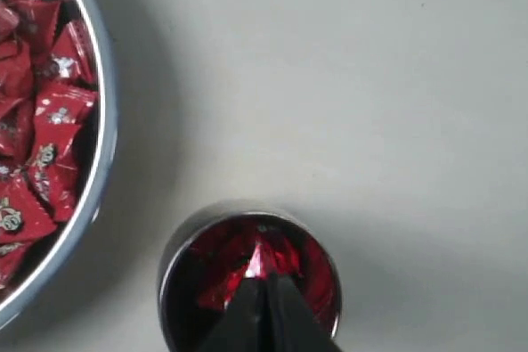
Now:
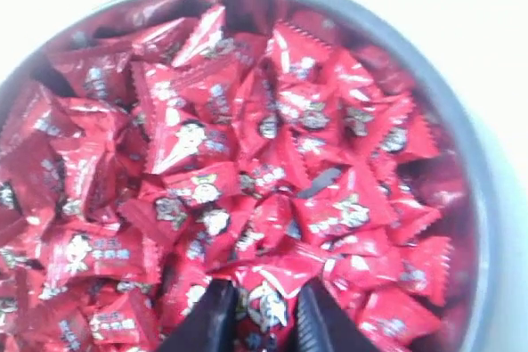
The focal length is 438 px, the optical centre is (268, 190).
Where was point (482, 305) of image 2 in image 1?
[98, 56]
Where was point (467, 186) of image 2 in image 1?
out of view
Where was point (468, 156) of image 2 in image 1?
out of view
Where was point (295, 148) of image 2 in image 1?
out of view
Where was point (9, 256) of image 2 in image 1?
out of view
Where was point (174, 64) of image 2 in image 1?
out of view
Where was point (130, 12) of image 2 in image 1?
out of view
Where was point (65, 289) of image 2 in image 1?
out of view
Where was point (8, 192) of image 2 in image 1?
out of view
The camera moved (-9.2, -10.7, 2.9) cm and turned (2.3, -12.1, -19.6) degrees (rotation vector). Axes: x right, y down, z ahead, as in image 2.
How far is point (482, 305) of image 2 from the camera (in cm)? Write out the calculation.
Match in image 1: (98, 56)
Lens distortion: small
With the camera's turn undone = (98, 56) rotated by (-2.3, 12.1, 19.6) degrees = (245, 49)
Parallax in y = 49 − 305 = -256 px
Pixels from centre = 49 − 190 = -141 px
Depth = (focal length × move down − pixels from centre × move ahead) ÷ parallax = (438 × (-10.7) − (-141) × 2.9) ÷ (-256) = (-4686.6 − (-408.9)) ÷ (-256) = -4277.7 ÷ (-256) = 16.7 cm
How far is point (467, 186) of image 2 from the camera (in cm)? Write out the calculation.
Match in image 1: out of view, so can't triangulate
Depth by eye ≈ 17.3 cm
